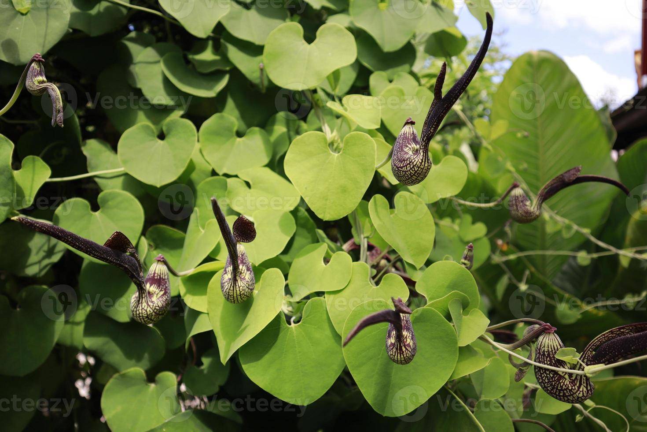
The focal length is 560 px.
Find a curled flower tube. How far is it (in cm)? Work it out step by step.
Pixel: (440, 107)
Edge pixels: (396, 178), (491, 19)
Size in the image = √((491 - 396)² + (178 - 19)²) = 185 px
True size ≈ 14.0 cm
Depth = focal length × true size / size in the image = 560 × 14.0 / 185 = 42.4 cm
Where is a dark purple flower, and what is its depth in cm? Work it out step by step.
Pixel: (235, 257)
Edge pixels: (213, 197), (240, 302)
Size in the image = √((240 - 213)² + (302 - 197)²) = 108 px
True size ≈ 8.1 cm
Depth = focal length × true size / size in the image = 560 × 8.1 / 108 = 42.0 cm
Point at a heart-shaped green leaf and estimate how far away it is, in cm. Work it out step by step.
Pixel: (394, 376)
Edge pixels: (347, 364), (457, 355)
Size in the image = √((457 - 347)² + (364 - 355)²) = 110 px
True size ≈ 8.4 cm
Depth = focal length × true size / size in the image = 560 × 8.4 / 110 = 42.8 cm
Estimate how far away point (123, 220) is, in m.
0.514
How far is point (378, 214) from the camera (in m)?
0.484
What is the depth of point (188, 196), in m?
0.552
